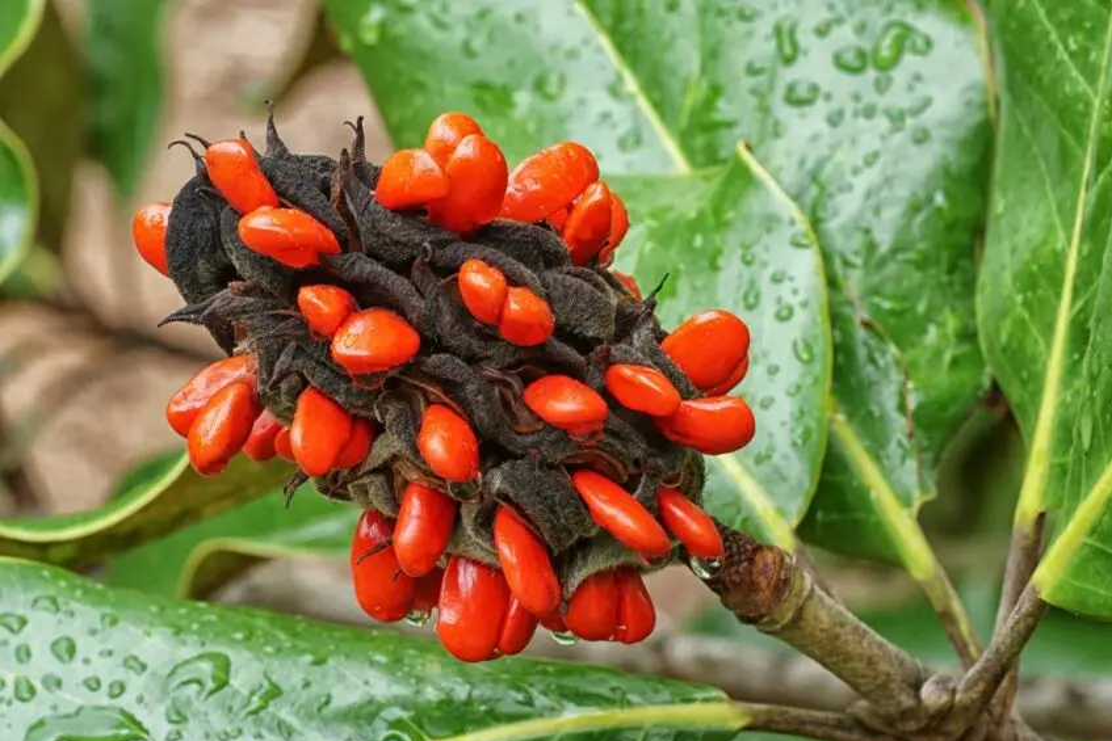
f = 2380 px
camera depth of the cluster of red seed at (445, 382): 25.5 cm.
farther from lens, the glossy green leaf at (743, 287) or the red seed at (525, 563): The glossy green leaf.
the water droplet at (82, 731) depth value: 30.0 cm.
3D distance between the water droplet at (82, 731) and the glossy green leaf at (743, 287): 11.0 cm.
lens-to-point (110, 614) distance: 31.0 cm.
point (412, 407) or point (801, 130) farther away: Point (801, 130).
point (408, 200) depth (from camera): 25.2 cm.
